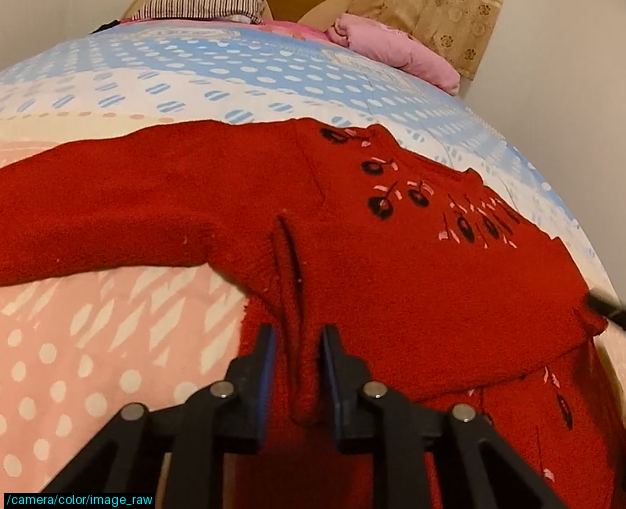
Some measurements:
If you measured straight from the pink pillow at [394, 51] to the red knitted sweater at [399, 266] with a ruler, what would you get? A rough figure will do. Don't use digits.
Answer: One hundred twelve centimetres.
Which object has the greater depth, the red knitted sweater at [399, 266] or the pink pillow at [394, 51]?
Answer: The pink pillow.
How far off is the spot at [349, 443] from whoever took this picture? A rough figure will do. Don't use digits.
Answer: Six centimetres.
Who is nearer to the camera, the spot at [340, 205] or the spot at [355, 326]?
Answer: The spot at [355, 326].
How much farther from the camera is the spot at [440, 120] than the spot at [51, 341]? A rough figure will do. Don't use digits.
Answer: Forty-four centimetres.
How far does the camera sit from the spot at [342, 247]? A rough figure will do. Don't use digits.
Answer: Sixteen centimetres.
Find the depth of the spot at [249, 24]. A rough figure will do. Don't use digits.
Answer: Ninety-one centimetres.
